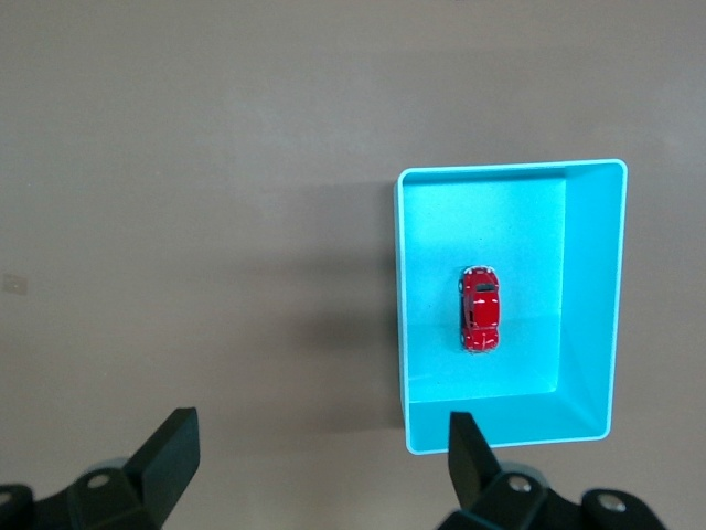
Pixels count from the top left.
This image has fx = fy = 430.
What's the depth to point [129, 359]?
A. 54.6 cm
B. 81.3 cm
=> A
Let me know the depth of point [234, 419].
A. 56.8 cm
B. 33.3 cm
=> A
How far does the camera sit from point [23, 489]?
A. 11.1 cm
B. 20.2 cm
C. 67.4 cm
D. 36.9 cm
=> A
Please tell me the depth of point [59, 332] as seen from the camera.
A. 83.6 cm
B. 53.5 cm
=> B
Compute the depth of point [686, 85] in camera coordinates.
A. 33.7 cm
B. 81.6 cm
C. 52.5 cm
=> C
